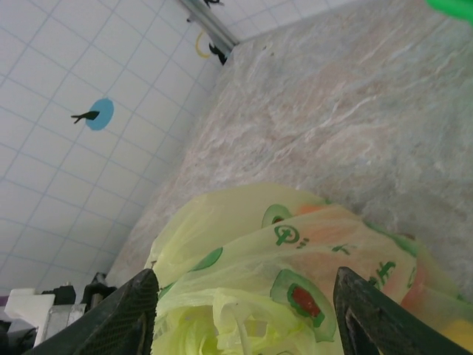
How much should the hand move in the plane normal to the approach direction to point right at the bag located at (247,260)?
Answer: Right: 0.2 cm and down: 4.4 cm.
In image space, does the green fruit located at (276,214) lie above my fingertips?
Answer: Yes.
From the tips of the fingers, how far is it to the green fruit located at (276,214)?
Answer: 16.4 cm.
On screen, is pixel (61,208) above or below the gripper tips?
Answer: Above.
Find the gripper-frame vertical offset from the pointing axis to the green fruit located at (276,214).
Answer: Down: 6.8 cm.
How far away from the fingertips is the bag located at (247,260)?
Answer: 7.4 cm.
